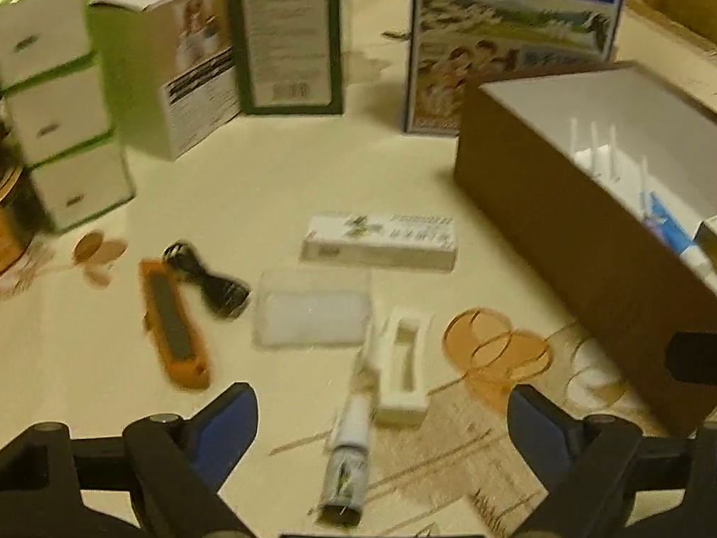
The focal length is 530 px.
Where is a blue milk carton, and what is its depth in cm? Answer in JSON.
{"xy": [519, 3], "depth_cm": 48.8}
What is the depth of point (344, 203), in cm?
51.3
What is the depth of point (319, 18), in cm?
54.8
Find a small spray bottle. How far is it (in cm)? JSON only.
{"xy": [348, 452], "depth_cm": 30.4}
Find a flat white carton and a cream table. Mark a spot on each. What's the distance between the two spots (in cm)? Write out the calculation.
Flat white carton: at (380, 242), depth ≈ 43.5 cm
Cream table: at (6, 381), depth ≈ 34.6 cm
Gap in the image plane ≈ 32.3 cm
Depth gap = 43.5 - 34.6 = 8.9 cm
Total distance = √(gap in the image plane² + depth gap²) = √(32.3² + 8.9²) = 33.5 cm
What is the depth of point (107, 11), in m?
0.455
